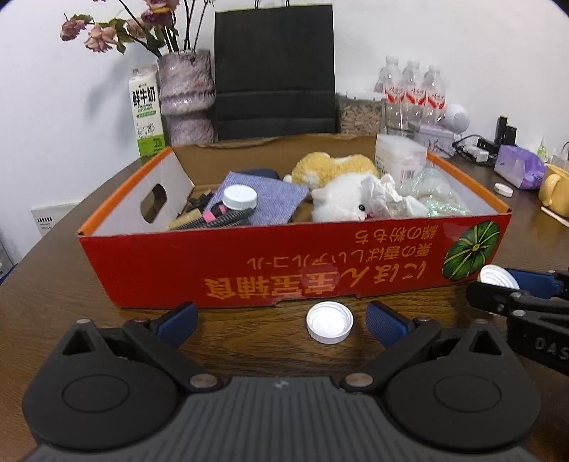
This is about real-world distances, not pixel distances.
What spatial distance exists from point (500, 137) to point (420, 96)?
353 millimetres

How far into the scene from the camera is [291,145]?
0.346 m

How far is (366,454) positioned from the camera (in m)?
0.035

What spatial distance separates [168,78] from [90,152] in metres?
0.453

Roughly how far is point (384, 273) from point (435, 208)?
0.224 ft

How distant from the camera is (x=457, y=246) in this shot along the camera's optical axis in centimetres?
16.6

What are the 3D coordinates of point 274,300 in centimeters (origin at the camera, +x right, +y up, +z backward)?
(-0.5, -4.4, -18.3)

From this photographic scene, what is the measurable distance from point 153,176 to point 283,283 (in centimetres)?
19.9

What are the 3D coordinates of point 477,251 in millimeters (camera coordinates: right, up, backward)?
(157, -11, -172)

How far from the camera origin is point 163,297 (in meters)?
0.176

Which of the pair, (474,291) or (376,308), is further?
(474,291)

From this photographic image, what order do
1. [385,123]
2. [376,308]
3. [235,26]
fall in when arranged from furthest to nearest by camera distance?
[385,123]
[235,26]
[376,308]

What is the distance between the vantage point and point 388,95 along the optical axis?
0.532 metres

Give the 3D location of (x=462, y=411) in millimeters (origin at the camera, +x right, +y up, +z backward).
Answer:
(40, -39, -39)

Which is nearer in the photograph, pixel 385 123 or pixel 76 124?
pixel 385 123

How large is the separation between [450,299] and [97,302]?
0.999ft

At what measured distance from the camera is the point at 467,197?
0.696ft

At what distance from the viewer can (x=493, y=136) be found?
60.5cm

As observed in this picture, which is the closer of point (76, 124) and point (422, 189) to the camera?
point (422, 189)

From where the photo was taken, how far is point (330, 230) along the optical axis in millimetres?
148

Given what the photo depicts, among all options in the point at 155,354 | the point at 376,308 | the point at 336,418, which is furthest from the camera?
the point at 376,308

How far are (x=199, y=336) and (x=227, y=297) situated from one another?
3.4 cm

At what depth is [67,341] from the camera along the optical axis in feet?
0.212
